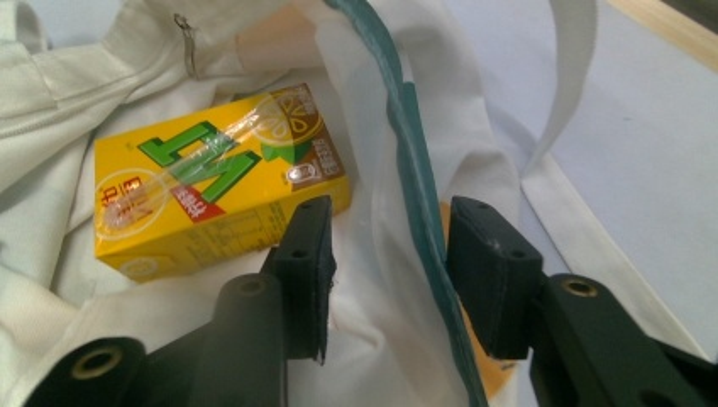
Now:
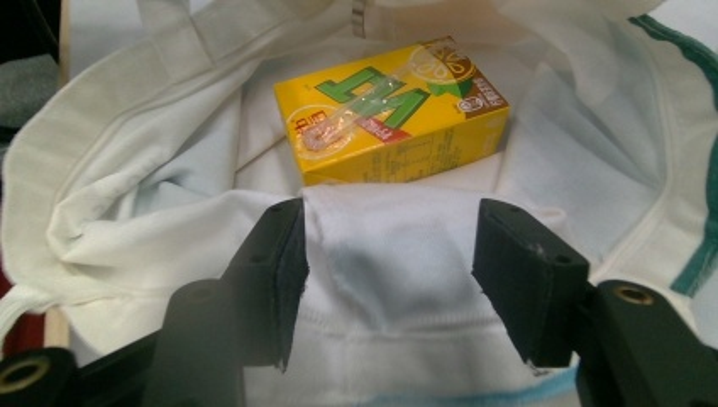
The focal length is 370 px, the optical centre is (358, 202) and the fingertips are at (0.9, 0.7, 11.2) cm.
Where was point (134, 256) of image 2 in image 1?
out of view
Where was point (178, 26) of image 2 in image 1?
[15, 61]
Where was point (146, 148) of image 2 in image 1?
out of view
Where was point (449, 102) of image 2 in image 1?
[278, 170]
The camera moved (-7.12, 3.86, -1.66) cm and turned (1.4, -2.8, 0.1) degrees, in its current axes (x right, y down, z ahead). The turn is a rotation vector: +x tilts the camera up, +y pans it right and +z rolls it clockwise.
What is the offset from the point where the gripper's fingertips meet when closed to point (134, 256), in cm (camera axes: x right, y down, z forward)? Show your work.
Same point in image 1: out of view, so can't triangulate
Depth ~ 15.8 cm
Right of the camera = (x - centre x) * depth / focal length = (134 - 358) * 15.8 / 370 = -9.6 cm
Down from the camera = (y - centre y) * depth / focal length = (256 - 202) * 15.8 / 370 = 2.3 cm
From the fingertips = (right, down, depth) - fingertips = (-9.6, 2.3, 15.8) - (0.9, 0.7, 11.2) = (-10.5, 1.6, 4.6) cm
If I closed now, would that point be between the fingertips? no
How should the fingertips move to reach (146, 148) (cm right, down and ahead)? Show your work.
Same point in image 1: out of view, so can't triangulate
Depth ~ 20.1 cm
Right of the camera = (x - centre x) * depth / focal length = (146 - 358) * 20.1 / 370 = -11.5 cm
Down from the camera = (y - centre y) * depth / focal length = (148 - 202) * 20.1 / 370 = -2.9 cm
From the fingertips = (right, down, depth) - fingertips = (-11.5, -2.9, 20.1) - (0.9, 0.7, 11.2) = (-12.4, -3.6, 8.9) cm
If I closed now, would that point be between the fingertips? no
